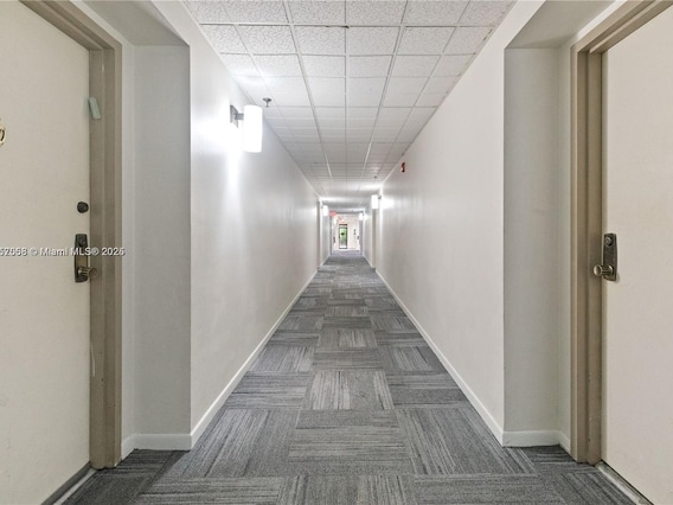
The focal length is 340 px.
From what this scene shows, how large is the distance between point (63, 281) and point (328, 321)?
3152 millimetres

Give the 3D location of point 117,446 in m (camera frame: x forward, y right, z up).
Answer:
(1.71, -1.05, -0.94)

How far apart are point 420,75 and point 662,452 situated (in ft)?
7.89

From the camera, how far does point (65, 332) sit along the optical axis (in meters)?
1.52

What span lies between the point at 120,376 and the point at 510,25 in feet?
8.49

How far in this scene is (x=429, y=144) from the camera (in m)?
3.41

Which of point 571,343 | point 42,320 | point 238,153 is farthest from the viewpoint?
point 238,153

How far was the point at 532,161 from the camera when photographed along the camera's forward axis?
1.77m

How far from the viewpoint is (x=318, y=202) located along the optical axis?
33.6 feet

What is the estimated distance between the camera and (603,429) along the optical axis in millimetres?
1577

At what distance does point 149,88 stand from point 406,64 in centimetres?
153

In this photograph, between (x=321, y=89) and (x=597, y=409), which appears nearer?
(x=597, y=409)

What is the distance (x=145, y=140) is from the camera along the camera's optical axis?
5.94ft

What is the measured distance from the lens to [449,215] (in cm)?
274

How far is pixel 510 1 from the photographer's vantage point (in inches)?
63.5

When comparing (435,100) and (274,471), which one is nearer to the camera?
(274,471)

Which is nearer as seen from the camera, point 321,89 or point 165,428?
point 165,428

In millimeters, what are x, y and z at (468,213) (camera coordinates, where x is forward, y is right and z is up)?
(2308, 908, 263)

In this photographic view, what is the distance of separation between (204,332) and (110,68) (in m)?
1.40

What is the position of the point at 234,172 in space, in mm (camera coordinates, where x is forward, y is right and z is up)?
(2518, -735, 578)

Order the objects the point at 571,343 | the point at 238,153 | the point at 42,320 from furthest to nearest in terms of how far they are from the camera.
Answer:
1. the point at 238,153
2. the point at 571,343
3. the point at 42,320

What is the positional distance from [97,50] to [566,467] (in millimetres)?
2967

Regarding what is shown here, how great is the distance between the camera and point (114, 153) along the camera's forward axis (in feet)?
5.50
